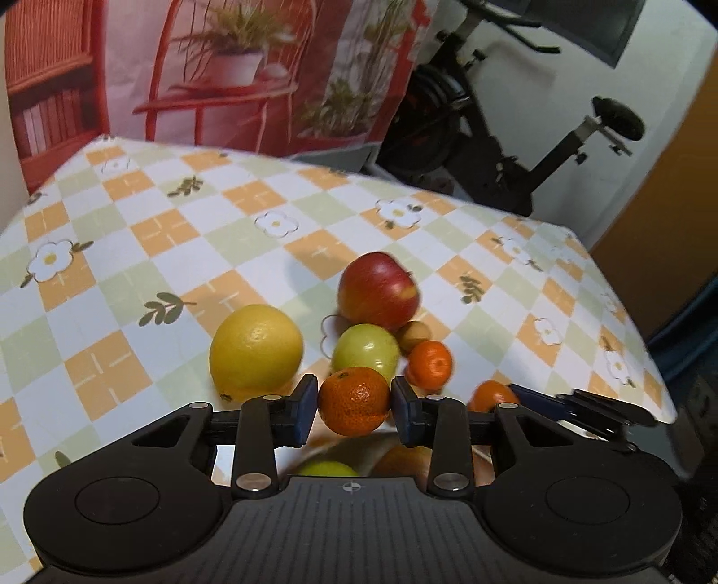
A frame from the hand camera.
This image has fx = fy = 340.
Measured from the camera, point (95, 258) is 0.235 m away.
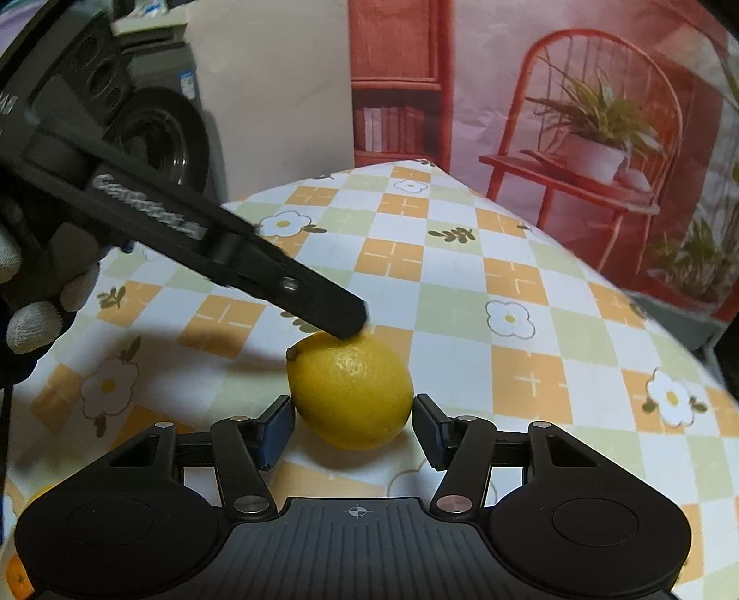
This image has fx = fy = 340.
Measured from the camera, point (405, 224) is 0.331 m away.
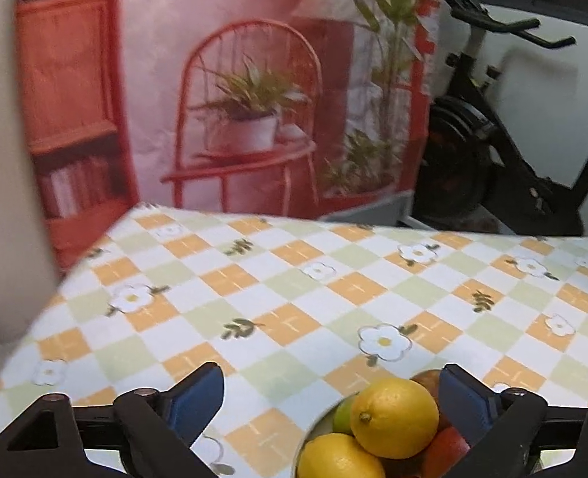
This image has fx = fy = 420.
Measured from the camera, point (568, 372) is 0.362 m away.
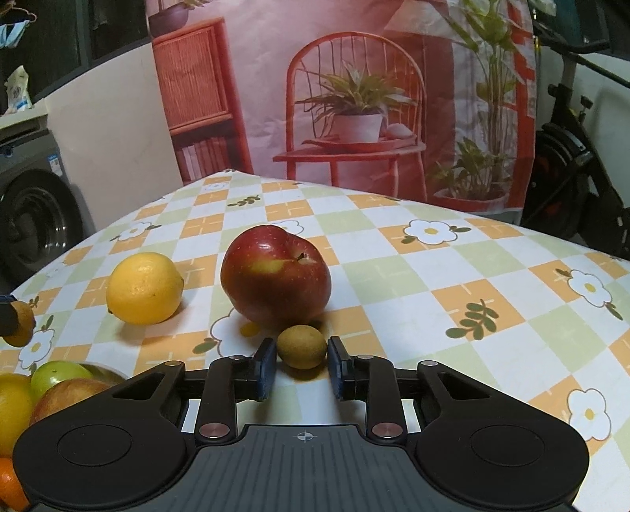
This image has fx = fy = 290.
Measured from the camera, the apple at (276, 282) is 0.155 m away.
